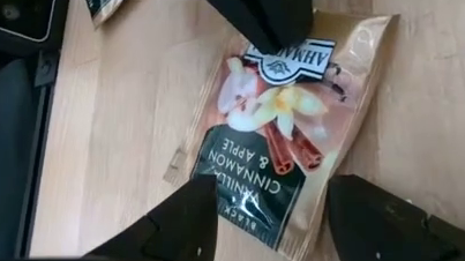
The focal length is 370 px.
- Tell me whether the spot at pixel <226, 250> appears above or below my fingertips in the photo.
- below
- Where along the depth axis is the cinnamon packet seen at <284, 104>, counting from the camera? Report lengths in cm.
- 11.0 centimetres
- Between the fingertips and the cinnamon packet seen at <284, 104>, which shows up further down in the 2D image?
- the fingertips
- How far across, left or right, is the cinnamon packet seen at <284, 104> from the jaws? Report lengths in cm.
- 0.3 centimetres right
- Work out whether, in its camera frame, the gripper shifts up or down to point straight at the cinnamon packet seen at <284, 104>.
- up
